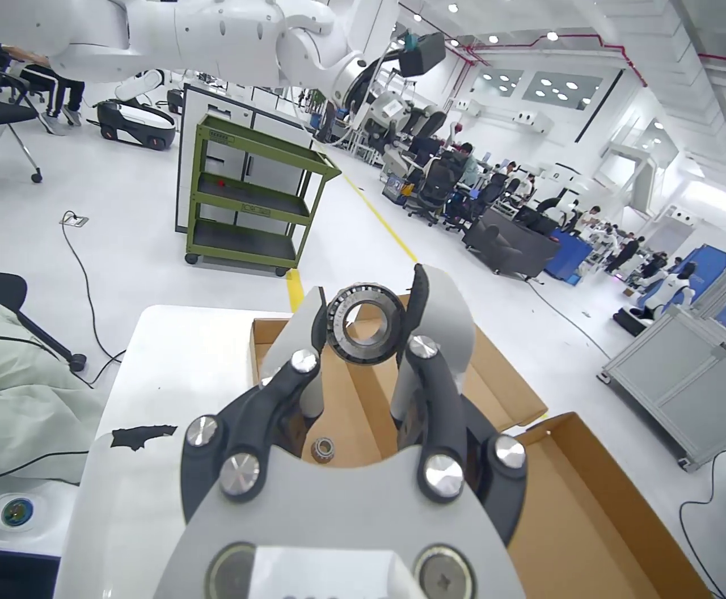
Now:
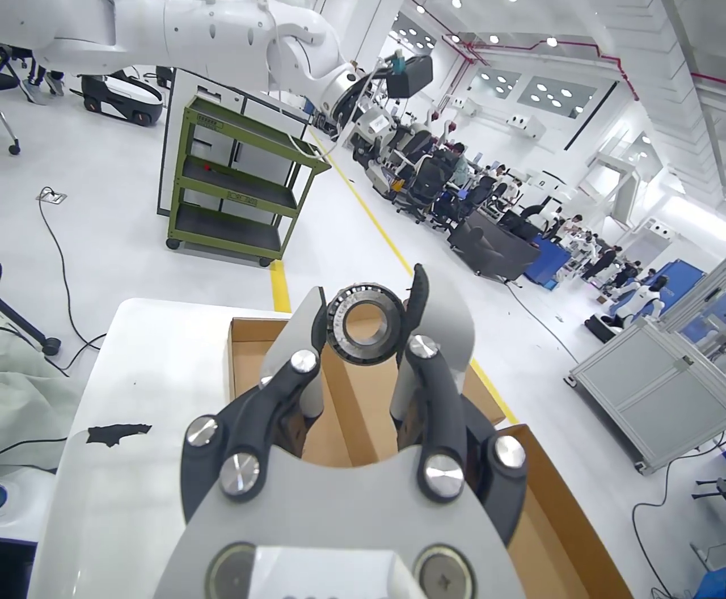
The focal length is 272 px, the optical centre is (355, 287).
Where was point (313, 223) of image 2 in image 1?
[326, 231]
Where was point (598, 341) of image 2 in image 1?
[628, 335]
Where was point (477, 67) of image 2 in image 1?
[478, 68]
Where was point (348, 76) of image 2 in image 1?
[358, 62]
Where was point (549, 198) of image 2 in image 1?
[565, 189]
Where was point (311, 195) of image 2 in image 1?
[323, 203]
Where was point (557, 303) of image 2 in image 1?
[582, 298]
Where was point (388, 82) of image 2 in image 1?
[401, 61]
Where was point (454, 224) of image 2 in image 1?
[467, 224]
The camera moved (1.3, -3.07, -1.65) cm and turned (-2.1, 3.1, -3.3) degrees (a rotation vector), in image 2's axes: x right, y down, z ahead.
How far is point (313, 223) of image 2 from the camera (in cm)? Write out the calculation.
In image 1: (326, 231)
Lens distortion: small
With the camera's turn undone = (326, 231) rotated by (2.1, -3.1, 3.3) degrees = (314, 218)
Shift in y = 218 - 223 = -5 px, too small to triangulate
Depth by eye ≈ 232.4 cm
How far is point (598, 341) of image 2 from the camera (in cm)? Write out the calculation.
In image 1: (628, 335)
Lens distortion: too large to triangulate
Depth by eye ≈ 318.5 cm
